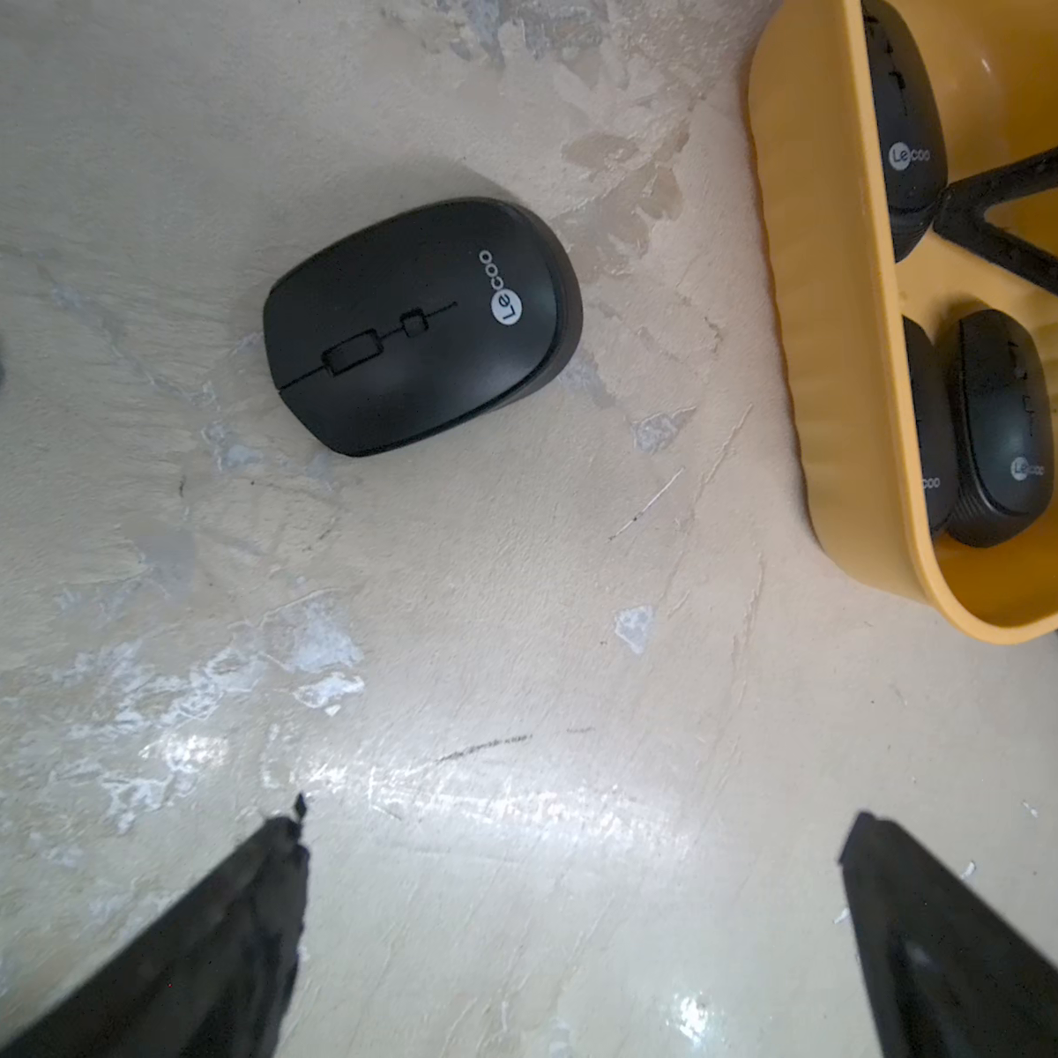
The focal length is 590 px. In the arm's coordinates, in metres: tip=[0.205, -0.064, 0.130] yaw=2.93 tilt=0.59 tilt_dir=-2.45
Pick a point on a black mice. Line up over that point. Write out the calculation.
Black mice: pixel (422, 327)
Going straight down, the gripper lands at: (464, 668)
Gap right in the picture ~ -0.015 m
Gap up in the picture ~ 0.099 m
Picture right, in the arm's axes = (cos(yaw), sin(yaw)) = (cos(2.93), sin(2.93)) = (-0.978, 0.210)
Picture up, in the arm's axes = (-sin(yaw), cos(yaw)) = (-0.210, -0.978)
Move = gap right * picture right + gap up * picture up = -0.015 * (-0.978, 0.210) + 0.099 * (-0.210, -0.978) = (-0.006, -0.100) m
New position = tip + move = (0.205, -0.064) + (-0.006, -0.100) = (0.199, -0.164) m
Distance to move = sqrt((-0.006)**2 + (-0.100)**2) = 0.100 m
Lined up already (within 0.02 m)? 0.100 >= 0.02, so no
